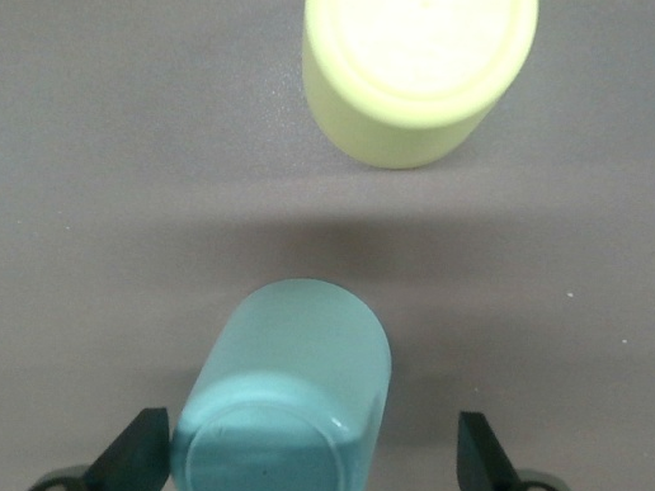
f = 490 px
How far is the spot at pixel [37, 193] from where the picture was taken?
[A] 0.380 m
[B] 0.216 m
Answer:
[B] 0.216 m
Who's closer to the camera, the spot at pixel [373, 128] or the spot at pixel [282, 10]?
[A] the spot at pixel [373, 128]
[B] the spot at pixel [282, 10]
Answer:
[A] the spot at pixel [373, 128]
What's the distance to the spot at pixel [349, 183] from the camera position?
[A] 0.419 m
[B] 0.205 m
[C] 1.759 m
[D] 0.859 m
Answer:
[B] 0.205 m
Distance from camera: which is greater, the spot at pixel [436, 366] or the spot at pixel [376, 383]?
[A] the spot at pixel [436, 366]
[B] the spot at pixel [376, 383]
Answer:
[A] the spot at pixel [436, 366]
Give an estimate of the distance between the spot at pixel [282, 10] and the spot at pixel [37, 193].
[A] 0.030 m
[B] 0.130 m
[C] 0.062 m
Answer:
[B] 0.130 m
